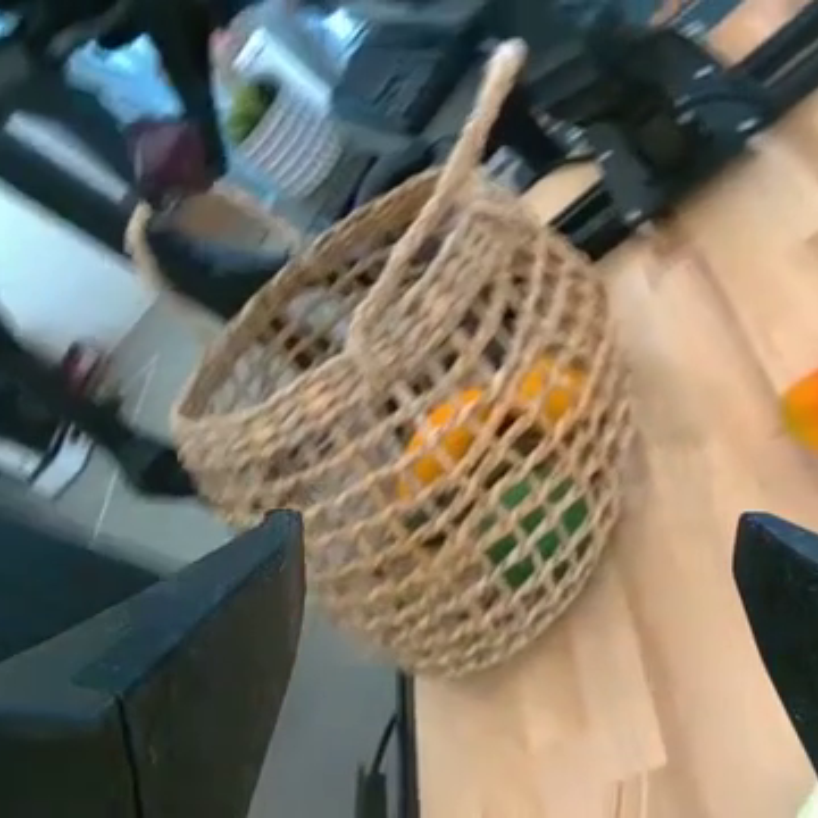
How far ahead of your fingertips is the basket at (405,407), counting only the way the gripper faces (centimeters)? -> 27.9
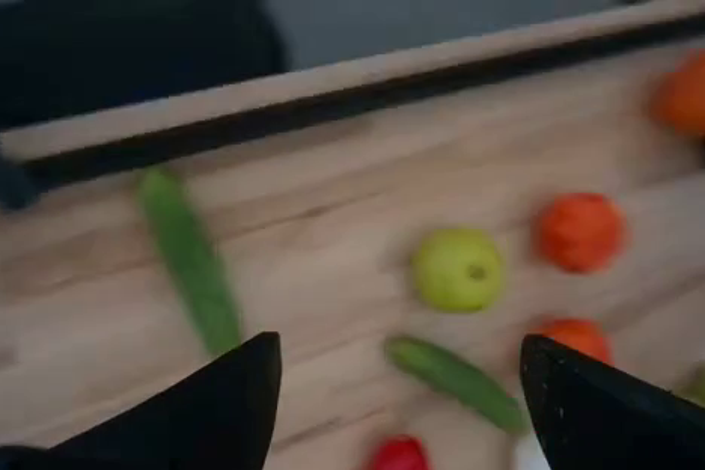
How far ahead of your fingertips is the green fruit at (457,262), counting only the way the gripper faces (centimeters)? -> 25.3
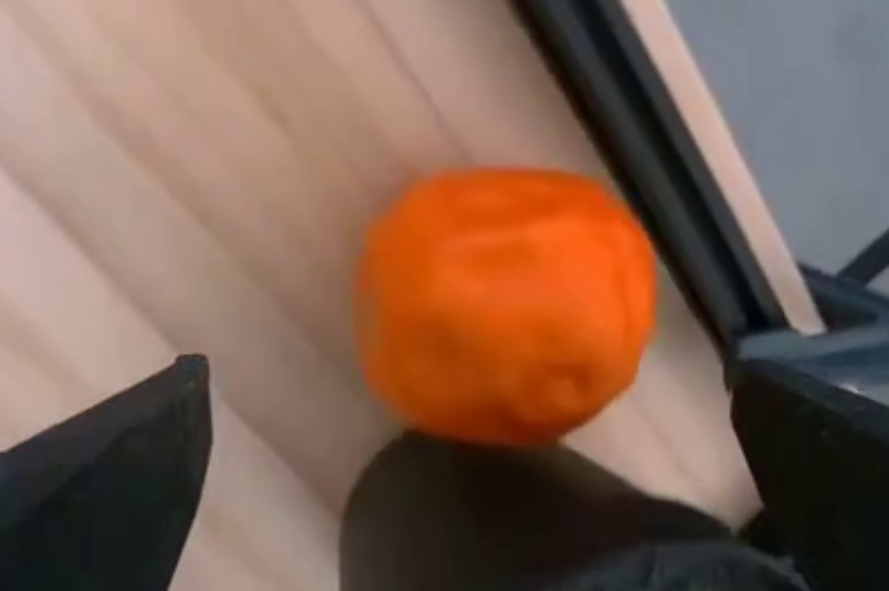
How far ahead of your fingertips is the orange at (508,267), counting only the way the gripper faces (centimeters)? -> 5.5
